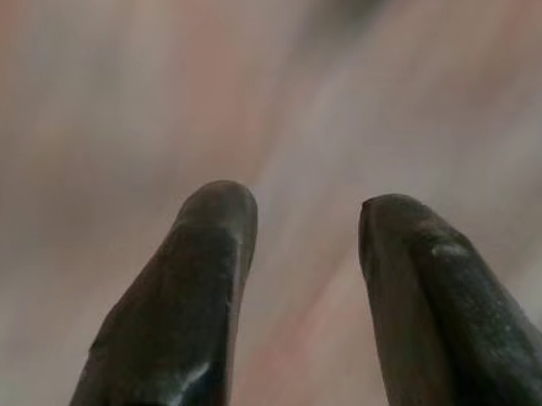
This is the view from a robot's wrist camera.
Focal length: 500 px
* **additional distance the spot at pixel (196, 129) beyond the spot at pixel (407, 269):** 7.1 cm
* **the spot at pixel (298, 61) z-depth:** 13.0 cm
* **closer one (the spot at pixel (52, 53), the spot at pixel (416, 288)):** the spot at pixel (416, 288)
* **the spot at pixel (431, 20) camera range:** 12.3 cm
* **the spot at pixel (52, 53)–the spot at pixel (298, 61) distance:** 6.3 cm
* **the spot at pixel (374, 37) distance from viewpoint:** 12.6 cm
